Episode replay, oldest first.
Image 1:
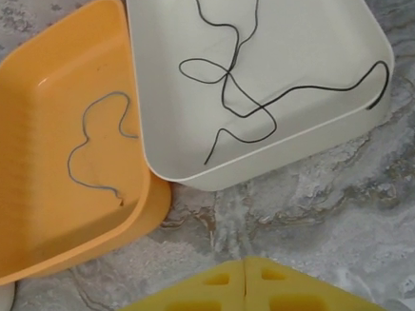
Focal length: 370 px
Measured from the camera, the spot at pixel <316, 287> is 7cm away.
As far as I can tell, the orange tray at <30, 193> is 54cm from the camera.
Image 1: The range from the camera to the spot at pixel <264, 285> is 8cm.
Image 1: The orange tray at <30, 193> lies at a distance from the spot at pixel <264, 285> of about 53cm.
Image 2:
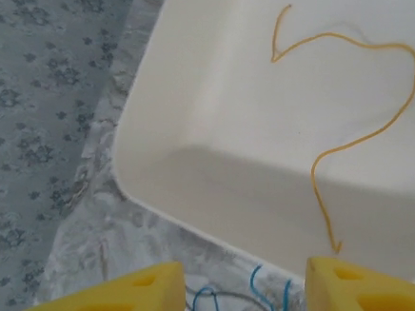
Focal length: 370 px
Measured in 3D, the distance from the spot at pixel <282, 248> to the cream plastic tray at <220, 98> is 17cm.
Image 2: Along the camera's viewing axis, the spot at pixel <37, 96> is 52cm out.
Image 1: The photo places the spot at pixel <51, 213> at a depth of 52cm.
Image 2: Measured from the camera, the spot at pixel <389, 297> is 7cm away.
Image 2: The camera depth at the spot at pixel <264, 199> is 28cm.
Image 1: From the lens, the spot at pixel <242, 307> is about 7cm away.
